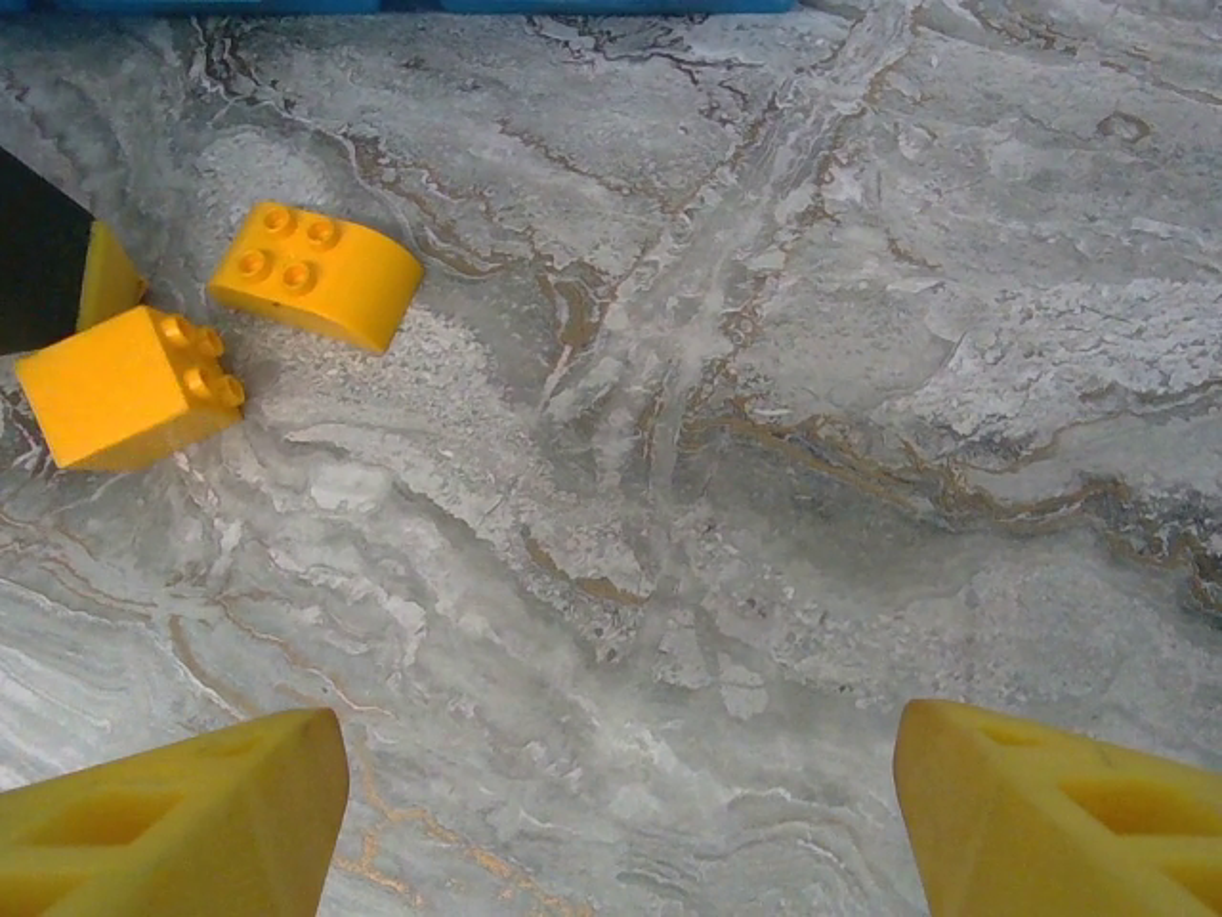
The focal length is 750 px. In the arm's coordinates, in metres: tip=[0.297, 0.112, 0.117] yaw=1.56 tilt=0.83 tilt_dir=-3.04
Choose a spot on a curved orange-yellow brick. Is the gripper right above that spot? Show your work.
Curved orange-yellow brick: at (316, 276)
Spot straight below the gripper: (670, 748)
Error right in the image ≈ -0.098 m
Error up in the image ≈ 0.131 m
Image right, in the arm's axes = (cos(yaw), sin(yaw)) = (cos(1.56), sin(1.56)) = (0.011, 1.000)
Image up, in the arm's axes = (-sin(yaw), cos(yaw)) = (-1.000, 0.011)
Move = error right × image right + error up × image up = -0.098 × (0.011, 1.000) + 0.131 × (-1.000, 0.011) = (-0.132, -0.097) m
Goal = tip + move = (0.297, 0.112) + (-0.132, -0.097) = (0.165, 0.015) m
Distance to move = √((-0.132)² + (-0.097)²) = 0.164 m
Lined up (within 0.02 m)? 0.164 ≥ 0.02, so no
